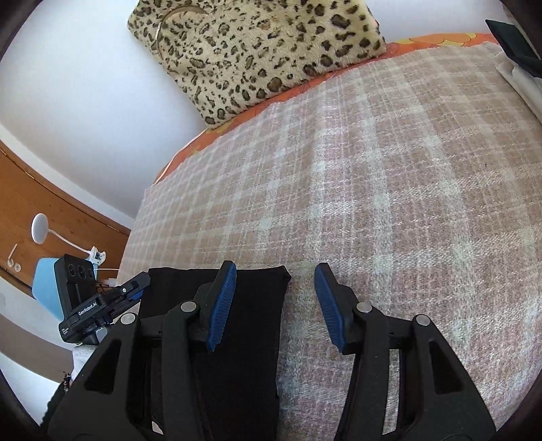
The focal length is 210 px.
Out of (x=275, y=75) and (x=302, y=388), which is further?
(x=275, y=75)

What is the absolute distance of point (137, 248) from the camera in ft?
1.318

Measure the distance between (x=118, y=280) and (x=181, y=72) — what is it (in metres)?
0.543

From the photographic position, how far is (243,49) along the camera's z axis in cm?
24.9

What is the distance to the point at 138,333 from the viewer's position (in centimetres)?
5.7

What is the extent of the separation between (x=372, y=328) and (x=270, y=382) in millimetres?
79

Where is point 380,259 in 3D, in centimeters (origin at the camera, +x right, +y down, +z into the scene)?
(6.0, 2.5, 10.2)

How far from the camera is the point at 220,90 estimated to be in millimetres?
318

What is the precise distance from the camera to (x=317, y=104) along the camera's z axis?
0.201m

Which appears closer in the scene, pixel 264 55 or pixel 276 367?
pixel 276 367

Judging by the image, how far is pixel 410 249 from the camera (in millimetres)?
94

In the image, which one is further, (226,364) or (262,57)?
(262,57)

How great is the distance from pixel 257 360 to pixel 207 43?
0.416m

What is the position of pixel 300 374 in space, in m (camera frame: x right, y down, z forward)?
(0.017, 0.095, 0.096)

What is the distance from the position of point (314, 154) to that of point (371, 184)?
6.0 cm

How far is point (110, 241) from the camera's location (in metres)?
1.303

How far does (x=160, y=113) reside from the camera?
1.598ft
